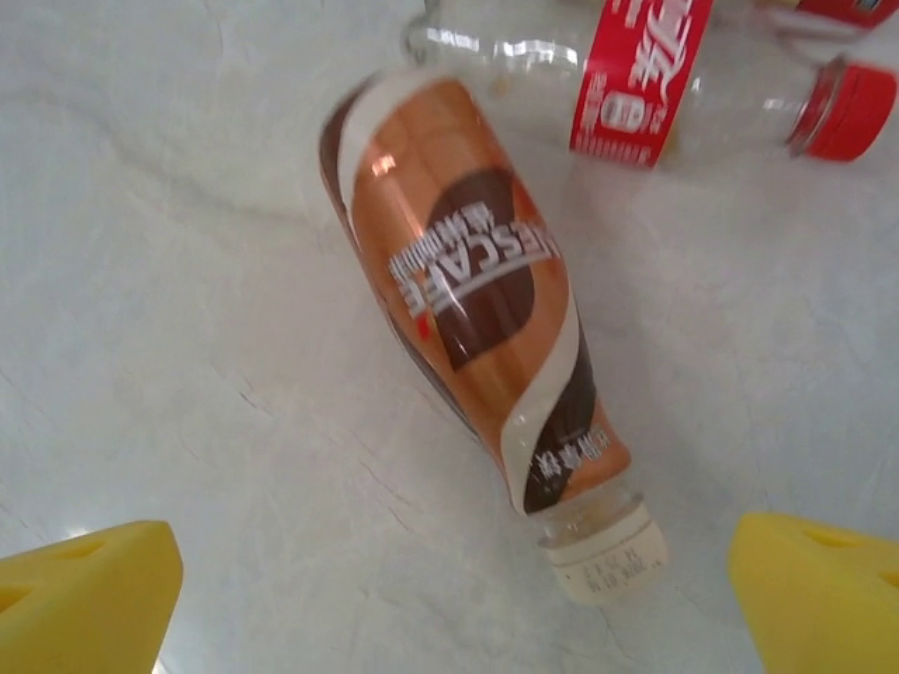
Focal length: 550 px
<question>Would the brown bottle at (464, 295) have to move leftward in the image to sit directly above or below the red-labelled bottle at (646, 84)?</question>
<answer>no</answer>
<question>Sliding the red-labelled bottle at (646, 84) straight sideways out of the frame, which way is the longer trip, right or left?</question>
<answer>left</answer>
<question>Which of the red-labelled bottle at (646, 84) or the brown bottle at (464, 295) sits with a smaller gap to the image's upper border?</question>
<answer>the red-labelled bottle</answer>
